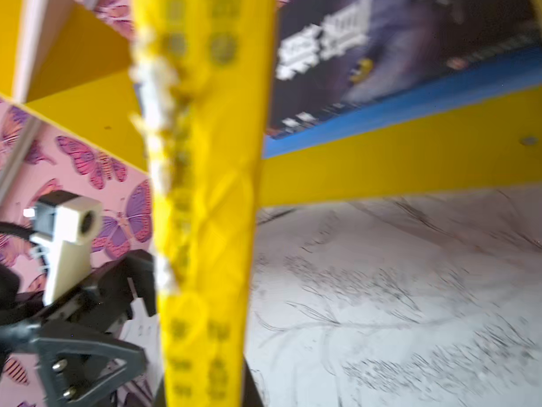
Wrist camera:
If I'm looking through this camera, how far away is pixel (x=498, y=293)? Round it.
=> It's 31 centimeters away.
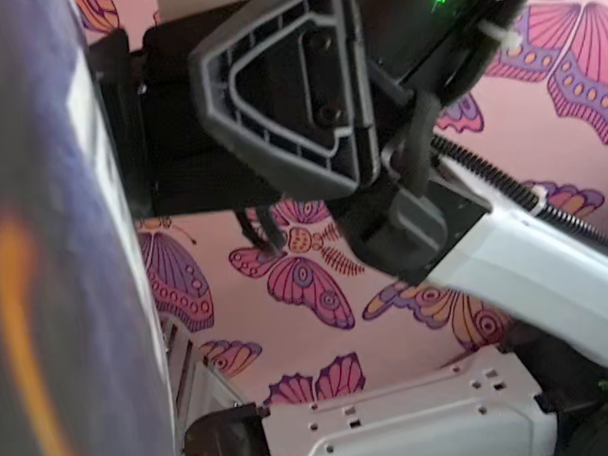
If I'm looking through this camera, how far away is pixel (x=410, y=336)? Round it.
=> It's 80 centimeters away.
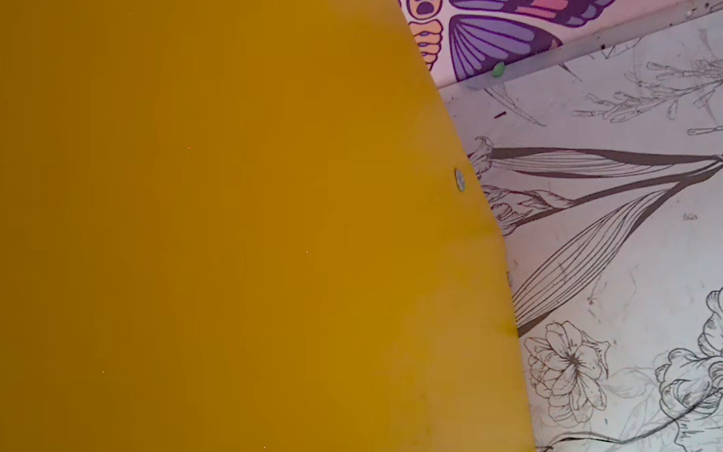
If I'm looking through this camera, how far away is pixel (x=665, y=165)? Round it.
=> It's 31 centimeters away.
